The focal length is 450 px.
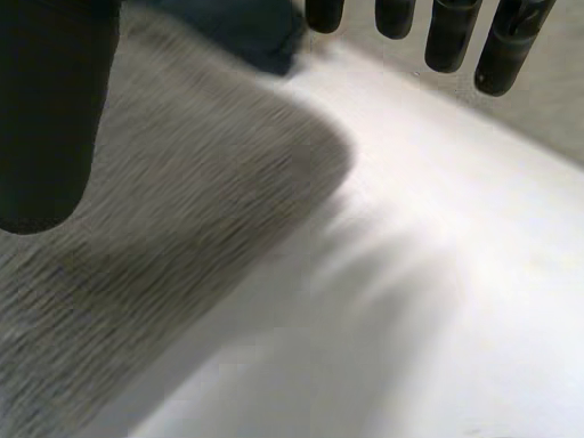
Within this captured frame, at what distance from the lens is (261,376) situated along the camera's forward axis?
0.172 meters

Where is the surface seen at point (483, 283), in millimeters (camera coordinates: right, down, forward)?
(114, 38, 267)

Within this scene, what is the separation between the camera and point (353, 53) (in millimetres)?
706

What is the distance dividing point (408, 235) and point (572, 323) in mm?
108

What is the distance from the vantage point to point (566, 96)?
56.4cm

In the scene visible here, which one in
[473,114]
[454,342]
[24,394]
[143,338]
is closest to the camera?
[24,394]

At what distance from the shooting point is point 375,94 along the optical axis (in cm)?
53.3

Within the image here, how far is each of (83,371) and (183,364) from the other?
0.033m

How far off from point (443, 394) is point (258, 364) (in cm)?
8.0

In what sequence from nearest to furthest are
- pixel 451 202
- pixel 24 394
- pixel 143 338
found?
pixel 24 394 → pixel 143 338 → pixel 451 202

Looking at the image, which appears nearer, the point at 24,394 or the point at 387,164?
the point at 24,394

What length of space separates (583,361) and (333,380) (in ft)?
0.495

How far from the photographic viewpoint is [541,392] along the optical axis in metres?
0.209

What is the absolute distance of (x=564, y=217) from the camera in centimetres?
39.7

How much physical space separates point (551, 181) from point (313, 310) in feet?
1.282

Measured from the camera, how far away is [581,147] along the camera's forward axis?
570 mm

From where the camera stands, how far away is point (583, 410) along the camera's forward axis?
0.208 metres

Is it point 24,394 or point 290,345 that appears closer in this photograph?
point 24,394

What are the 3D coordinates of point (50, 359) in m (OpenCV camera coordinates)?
(-0.079, 0.046, 0.151)

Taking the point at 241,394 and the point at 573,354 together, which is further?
the point at 573,354

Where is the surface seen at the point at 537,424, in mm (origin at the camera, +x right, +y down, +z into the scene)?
(105, 88, 192)

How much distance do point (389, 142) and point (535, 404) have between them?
259 mm

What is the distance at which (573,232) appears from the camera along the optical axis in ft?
1.234
